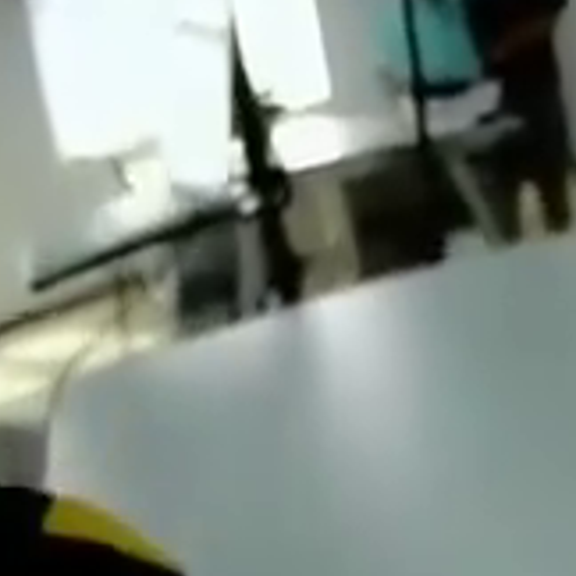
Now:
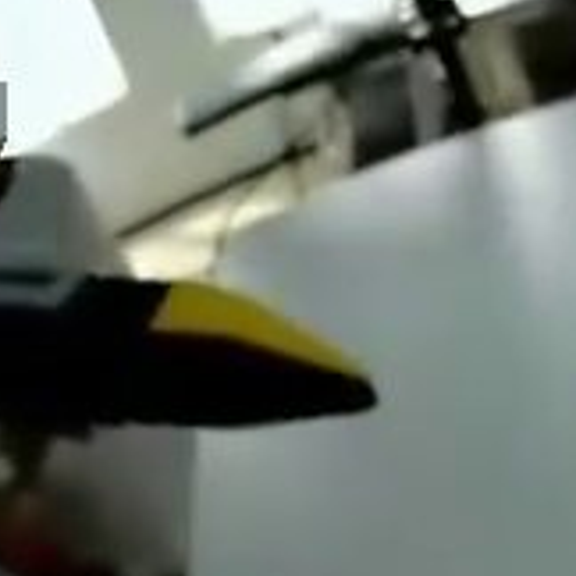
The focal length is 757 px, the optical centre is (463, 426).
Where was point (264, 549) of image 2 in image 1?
out of view
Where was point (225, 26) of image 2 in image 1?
[71, 147]
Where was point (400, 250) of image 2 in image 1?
[215, 425]
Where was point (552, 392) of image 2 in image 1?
[332, 564]
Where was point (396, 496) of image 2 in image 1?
out of view
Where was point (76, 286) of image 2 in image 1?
out of view
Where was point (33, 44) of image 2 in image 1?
out of view
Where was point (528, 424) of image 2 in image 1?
out of view
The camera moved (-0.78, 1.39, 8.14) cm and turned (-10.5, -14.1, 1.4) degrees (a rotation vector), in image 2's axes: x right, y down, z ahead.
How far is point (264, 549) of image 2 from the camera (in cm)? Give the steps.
Same point in image 1: out of view, so can't triangulate
Estimated depth ≈ 28.4 cm
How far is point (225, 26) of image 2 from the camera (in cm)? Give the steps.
Same point in image 1: (71, 147)
Lens distortion: too large to triangulate
Estimated depth ≈ 349.9 cm
